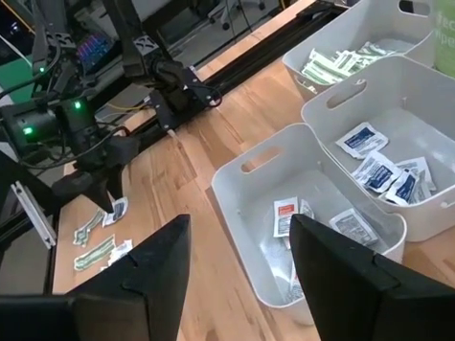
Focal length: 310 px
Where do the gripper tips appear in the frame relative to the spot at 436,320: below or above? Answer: above
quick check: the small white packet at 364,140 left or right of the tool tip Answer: right
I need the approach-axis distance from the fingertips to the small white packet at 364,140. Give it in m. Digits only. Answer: 0.303
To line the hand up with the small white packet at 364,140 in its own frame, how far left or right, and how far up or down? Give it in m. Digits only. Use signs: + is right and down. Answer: (0.186, 0.048)
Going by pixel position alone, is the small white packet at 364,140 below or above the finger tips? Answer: above
